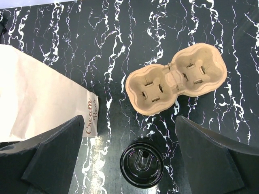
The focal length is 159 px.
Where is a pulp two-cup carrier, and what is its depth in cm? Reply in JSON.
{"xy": [178, 83], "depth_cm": 33.7}
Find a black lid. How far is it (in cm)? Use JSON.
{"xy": [142, 163], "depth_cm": 32.7}
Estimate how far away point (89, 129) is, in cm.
37.9
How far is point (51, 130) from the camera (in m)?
0.10
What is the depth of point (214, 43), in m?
0.41
